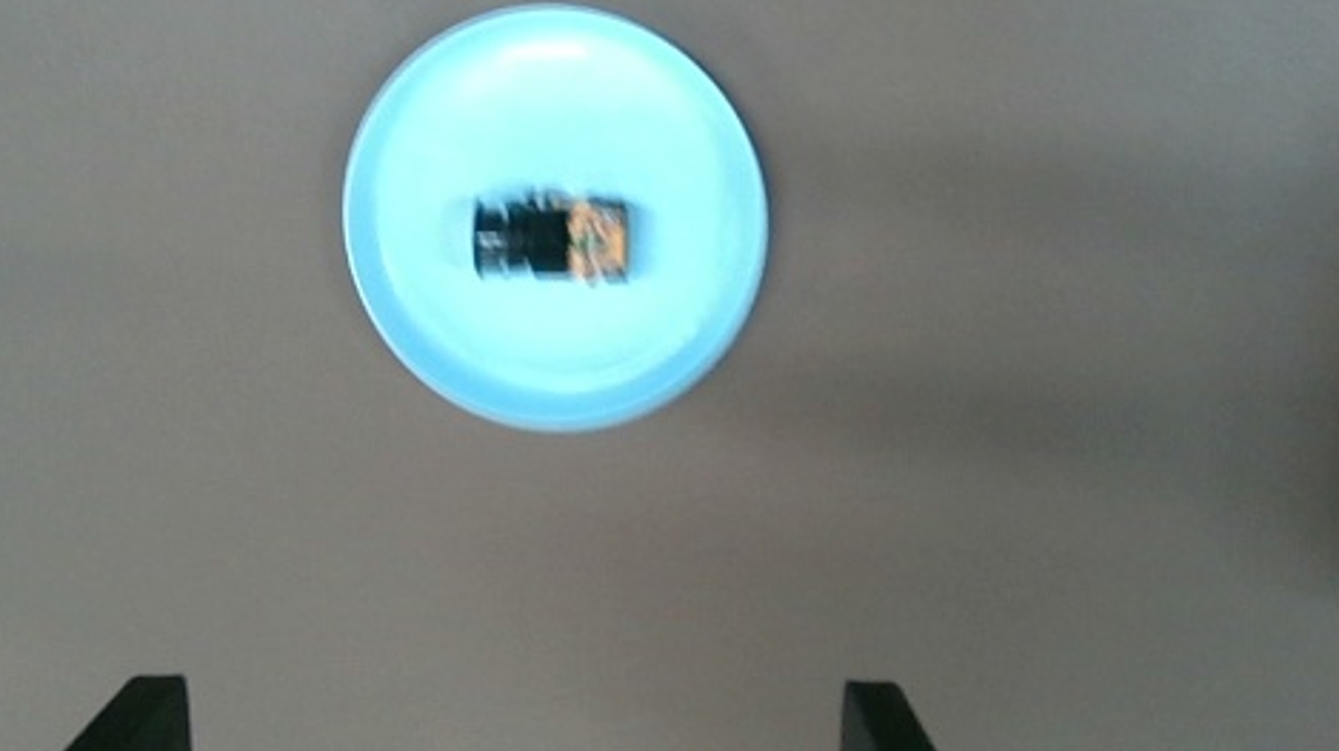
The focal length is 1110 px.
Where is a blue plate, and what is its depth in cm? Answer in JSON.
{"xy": [529, 98], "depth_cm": 48.8}
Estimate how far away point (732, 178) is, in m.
0.483
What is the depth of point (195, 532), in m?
0.561
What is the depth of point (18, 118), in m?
0.515
